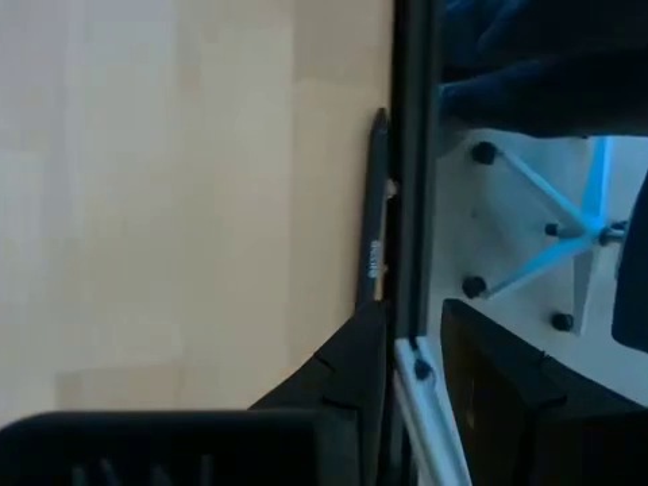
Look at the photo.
Query: How far back from the lens is the spot at pixel column 578, row 186 in mm? Return JSON.
Result: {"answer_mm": 1218}
Query: If I'm looking through this camera, how far away is the spot at pixel column 616, row 365 in mm? Return JSON.
Result: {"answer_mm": 1394}
Query: I need the actual distance from the black frame rail at column 409, row 161 to the black pen at column 375, row 203, not the on-screen one. (in mm) Return JSON.
Result: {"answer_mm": 28}
Query: Give me the range from the camera to the black pen at column 375, row 203. (in mm) Return JSON.
Result: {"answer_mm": 216}
Query: Estimate the real-world distance between the spot at pixel column 586, row 178 and the spot at pixel column 177, row 350. (in mm) Return JSON.
Result: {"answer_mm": 1347}
Query: Is the spot at pixel column 222, row 64 at a shallower depth than the black frame rail at column 409, row 161? Return JSON.
Result: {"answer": true}
